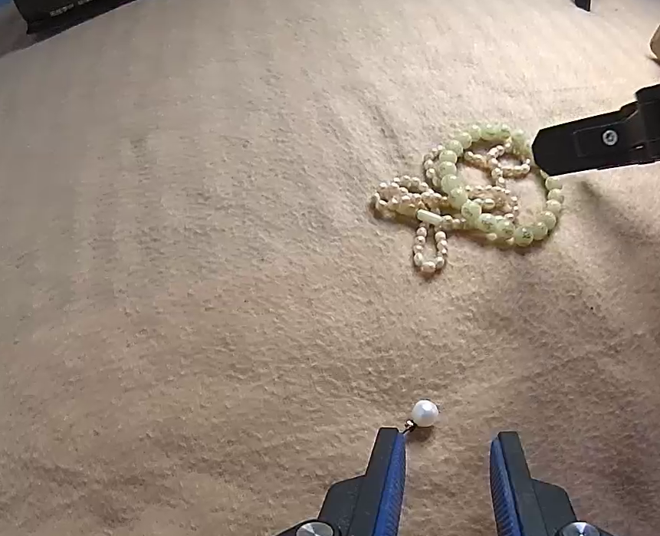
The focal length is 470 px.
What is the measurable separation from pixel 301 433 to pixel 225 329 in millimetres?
45

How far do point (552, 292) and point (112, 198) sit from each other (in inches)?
7.37

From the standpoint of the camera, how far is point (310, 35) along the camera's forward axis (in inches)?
9.86

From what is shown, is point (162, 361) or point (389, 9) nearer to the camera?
point (162, 361)

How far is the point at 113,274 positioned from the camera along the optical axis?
0.17 metres

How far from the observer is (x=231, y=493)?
0.433ft

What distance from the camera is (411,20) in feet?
0.85

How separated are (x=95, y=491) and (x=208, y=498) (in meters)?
0.04

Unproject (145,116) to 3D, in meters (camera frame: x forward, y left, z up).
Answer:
(0.220, 0.097, 0.077)

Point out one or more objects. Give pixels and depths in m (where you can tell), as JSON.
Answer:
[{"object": "small pink pearl strand", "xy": [431, 248]}, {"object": "single white pearl pendant", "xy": [425, 412], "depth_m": 0.138}, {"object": "pale green bead bracelet", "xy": [523, 221]}]

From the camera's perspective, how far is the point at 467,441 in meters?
0.14

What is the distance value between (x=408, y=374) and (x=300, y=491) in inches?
2.02

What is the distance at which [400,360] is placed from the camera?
151mm

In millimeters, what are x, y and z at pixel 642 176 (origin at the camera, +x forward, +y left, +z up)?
(192, -149, 50)

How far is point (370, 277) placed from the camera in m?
0.17

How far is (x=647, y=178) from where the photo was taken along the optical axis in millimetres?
191

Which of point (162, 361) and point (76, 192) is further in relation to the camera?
point (76, 192)

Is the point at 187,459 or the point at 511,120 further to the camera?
the point at 511,120
